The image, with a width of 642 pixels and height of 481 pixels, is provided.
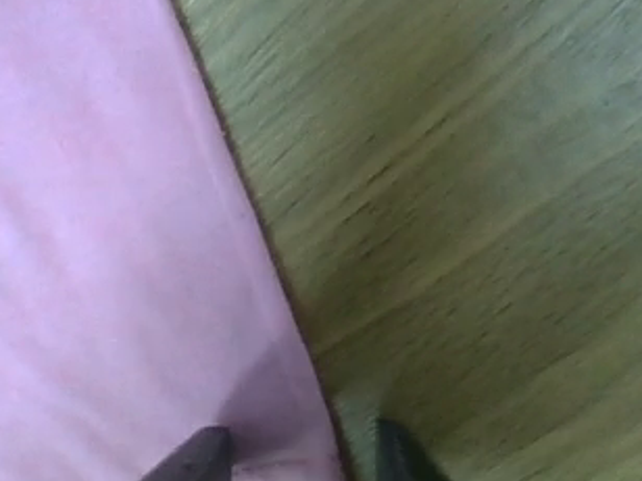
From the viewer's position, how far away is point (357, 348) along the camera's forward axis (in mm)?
136

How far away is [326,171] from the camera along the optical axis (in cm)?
12.6

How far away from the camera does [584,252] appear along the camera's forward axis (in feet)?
0.407

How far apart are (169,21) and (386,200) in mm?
40

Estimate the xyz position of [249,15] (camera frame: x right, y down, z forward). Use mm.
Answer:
(-10, -31, 118)

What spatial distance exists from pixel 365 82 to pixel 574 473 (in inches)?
3.00

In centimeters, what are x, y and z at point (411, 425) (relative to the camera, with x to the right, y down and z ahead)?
(1.6, 3.2, 14.1)

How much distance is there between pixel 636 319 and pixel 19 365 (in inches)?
4.17

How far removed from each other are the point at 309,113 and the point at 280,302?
0.032 meters

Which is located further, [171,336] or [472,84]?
[171,336]

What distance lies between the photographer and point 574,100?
11.6 centimetres

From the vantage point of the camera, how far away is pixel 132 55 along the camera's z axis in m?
0.123

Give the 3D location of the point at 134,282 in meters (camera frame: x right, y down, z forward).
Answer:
(-0.031, 0.007, 0.138)

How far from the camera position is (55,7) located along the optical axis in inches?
4.81

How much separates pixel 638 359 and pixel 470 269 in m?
0.031

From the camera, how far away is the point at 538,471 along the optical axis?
0.141 m

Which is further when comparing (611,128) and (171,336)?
(171,336)

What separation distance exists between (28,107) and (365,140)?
0.052 meters

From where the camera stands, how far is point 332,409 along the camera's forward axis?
0.464 ft

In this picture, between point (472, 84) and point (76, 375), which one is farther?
point (76, 375)

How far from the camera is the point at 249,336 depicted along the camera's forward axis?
139 millimetres
